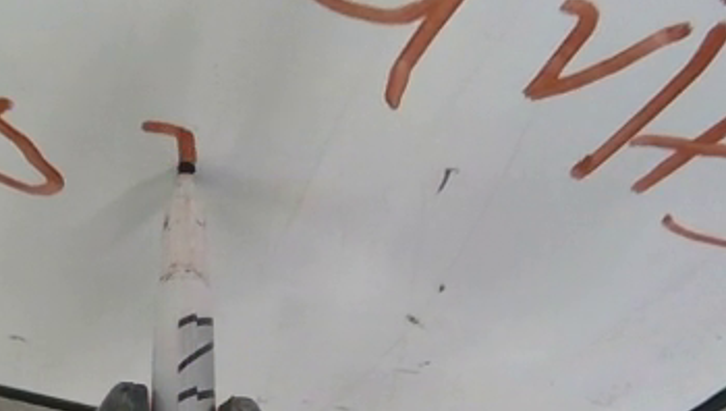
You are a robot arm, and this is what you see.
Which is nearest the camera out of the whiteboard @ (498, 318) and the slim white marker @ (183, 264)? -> the slim white marker
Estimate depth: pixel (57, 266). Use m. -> 0.200 m
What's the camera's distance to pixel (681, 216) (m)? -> 0.192 m
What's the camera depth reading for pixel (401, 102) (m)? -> 0.166 m
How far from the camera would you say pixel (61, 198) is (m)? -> 0.183 m
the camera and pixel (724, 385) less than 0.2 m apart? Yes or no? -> no
